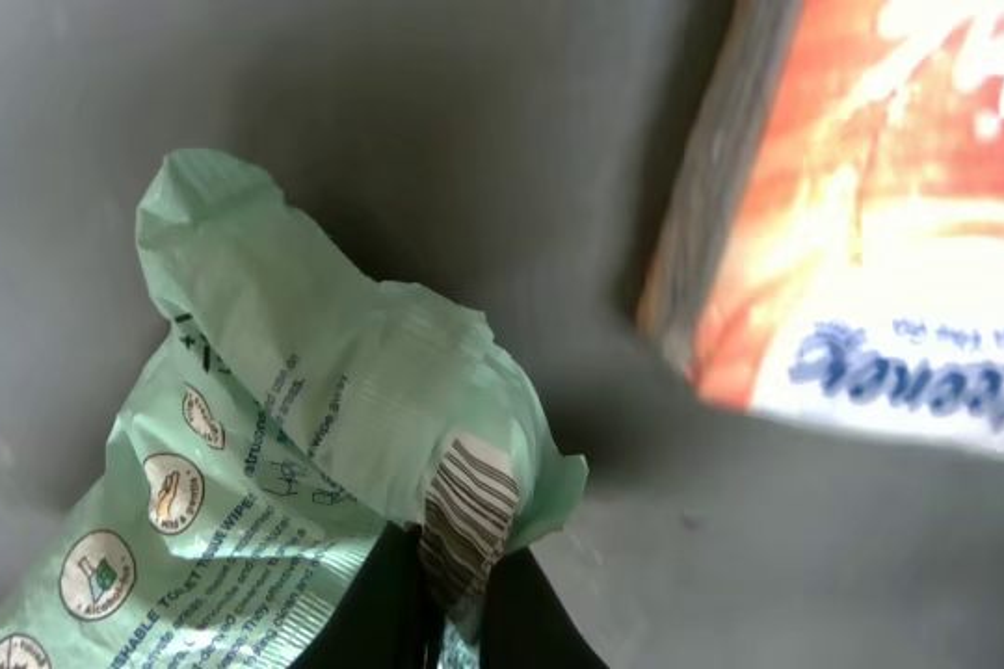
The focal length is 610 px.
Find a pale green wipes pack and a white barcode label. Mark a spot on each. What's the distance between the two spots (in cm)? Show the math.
Pale green wipes pack: at (192, 560), depth ≈ 10.1 cm
White barcode label: at (473, 495), depth ≈ 8.1 cm
Offset across the image ≈ 4.9 cm
Depth offset = 10.1 - 8.1 = 2.0 cm
Distance = √(offset across the image² + depth offset²) = √(4.9² + 2.0²) = 5.3 cm
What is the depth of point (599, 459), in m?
0.102
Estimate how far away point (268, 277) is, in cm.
10.0
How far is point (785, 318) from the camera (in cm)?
6.7
